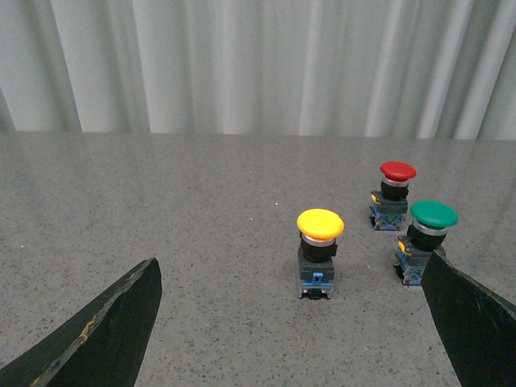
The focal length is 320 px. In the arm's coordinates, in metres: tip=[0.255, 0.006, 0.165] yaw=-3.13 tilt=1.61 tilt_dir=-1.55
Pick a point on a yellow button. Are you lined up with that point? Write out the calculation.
Yellow button: at (320, 252)
Spot straight below the gripper: below the image
Gap right in the image ≈ 0.044 m
Gap up in the image ≈ 0.133 m
Image right, in the arm's axes = (cos(yaw), sin(yaw)) = (cos(-3.13), sin(-3.13)) = (-1.000, -0.012)
Image up, in the arm's axes = (-sin(yaw), cos(yaw)) = (0.012, -1.000)
Move = gap right · image right + gap up · image up = 0.044 · (-1.000, -0.012) + 0.133 · (0.012, -1.000) = (-0.042, -0.134) m
Target = tip + move = (0.255, 0.006) + (-0.042, -0.134) = (0.213, -0.128) m
Length of the move = √((-0.042)² + (-0.134)²) = 0.140 m
Lined up (within 0.02 m)? 0.140 ≥ 0.02, so no
